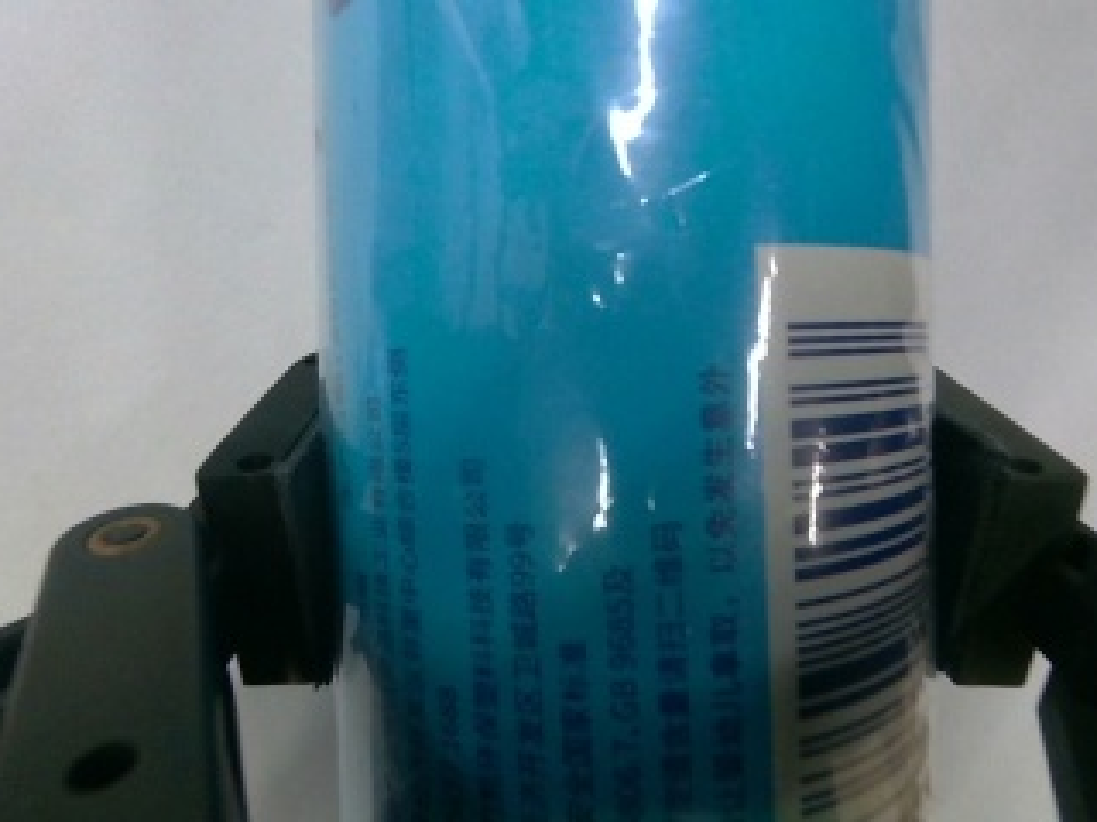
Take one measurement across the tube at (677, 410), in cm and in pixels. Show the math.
Physical size ≈ 6.2 cm
Opposite edges: (323, 410), (930, 410)
Size in pixels = 930 − 323 = 607 px
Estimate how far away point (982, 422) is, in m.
0.082
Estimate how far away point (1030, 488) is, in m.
0.074
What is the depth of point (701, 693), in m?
0.065
